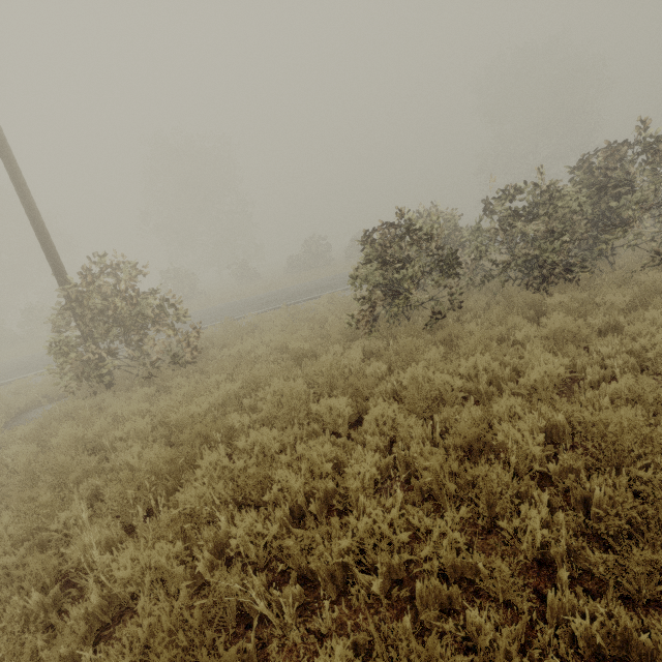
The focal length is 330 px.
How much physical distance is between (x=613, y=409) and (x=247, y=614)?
432 centimetres

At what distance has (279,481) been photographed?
4.13 meters

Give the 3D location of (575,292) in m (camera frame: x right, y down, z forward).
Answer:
(5.34, -0.85, 7.23)

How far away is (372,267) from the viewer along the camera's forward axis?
7.71m

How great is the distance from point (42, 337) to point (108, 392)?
22.6 metres

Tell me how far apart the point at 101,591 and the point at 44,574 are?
1.84 feet

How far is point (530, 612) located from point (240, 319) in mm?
14227

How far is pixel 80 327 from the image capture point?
839 cm

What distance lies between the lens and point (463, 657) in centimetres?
207

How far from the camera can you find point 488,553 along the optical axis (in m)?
2.89

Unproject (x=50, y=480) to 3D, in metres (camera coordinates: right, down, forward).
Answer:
(-4.11, 2.19, 4.84)

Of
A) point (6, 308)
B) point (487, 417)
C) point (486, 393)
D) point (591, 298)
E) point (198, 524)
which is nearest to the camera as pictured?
point (198, 524)

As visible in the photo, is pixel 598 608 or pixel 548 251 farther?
pixel 548 251

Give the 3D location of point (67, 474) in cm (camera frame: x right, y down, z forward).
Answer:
(-404, 220, 508)

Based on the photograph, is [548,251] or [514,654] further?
[548,251]

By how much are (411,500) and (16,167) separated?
1041 centimetres

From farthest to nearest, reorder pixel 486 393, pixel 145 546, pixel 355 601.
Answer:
pixel 486 393 → pixel 145 546 → pixel 355 601

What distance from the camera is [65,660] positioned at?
8.55 ft

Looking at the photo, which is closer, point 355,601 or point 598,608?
point 598,608

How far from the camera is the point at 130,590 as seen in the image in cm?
298
